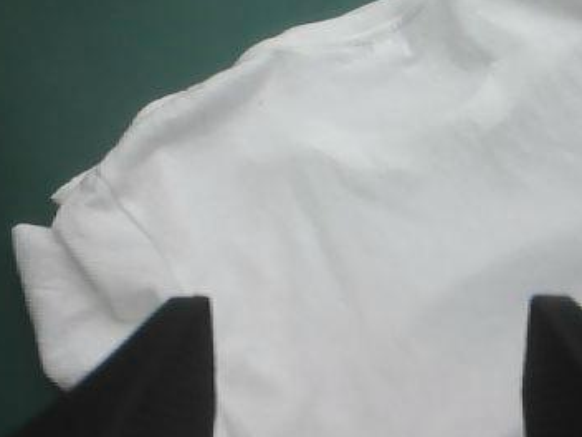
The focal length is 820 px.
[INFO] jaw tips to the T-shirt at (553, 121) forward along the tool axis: 38.9cm
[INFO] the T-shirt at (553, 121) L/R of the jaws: Right
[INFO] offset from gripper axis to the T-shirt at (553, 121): Right 11.9cm and down 10.3cm
